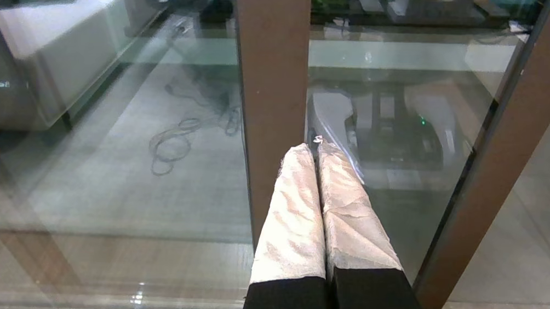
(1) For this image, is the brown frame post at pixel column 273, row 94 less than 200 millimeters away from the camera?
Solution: no
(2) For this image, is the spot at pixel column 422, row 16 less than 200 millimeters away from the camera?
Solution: no
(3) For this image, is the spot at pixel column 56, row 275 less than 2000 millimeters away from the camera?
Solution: yes
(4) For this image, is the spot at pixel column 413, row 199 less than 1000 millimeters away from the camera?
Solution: yes
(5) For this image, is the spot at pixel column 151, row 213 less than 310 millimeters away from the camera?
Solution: no
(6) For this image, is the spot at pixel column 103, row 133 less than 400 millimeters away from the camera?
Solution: no
